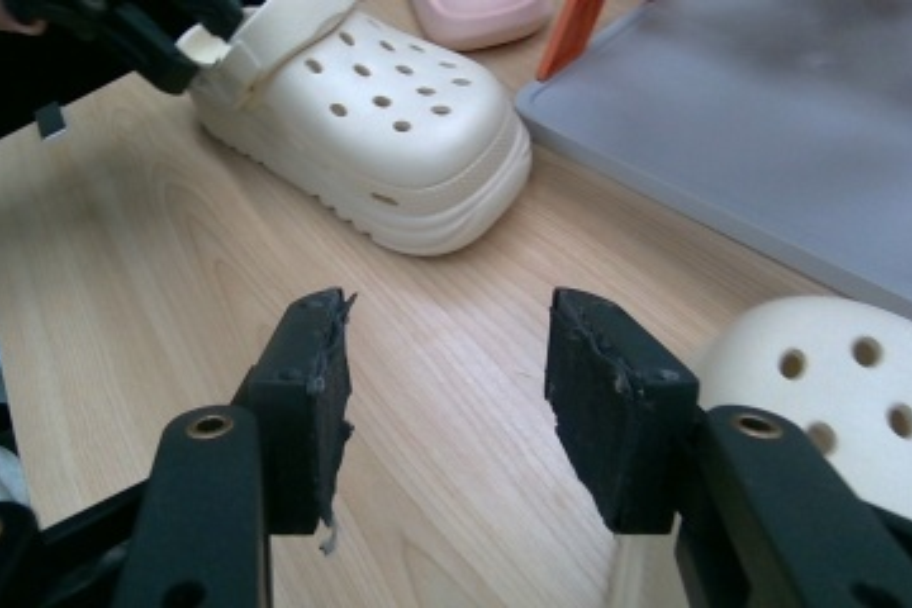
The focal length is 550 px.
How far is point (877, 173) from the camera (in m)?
0.25
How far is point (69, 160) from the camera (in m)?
0.40
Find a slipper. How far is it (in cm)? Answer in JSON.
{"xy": [363, 110], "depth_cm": 25.5}
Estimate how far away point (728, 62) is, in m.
0.32
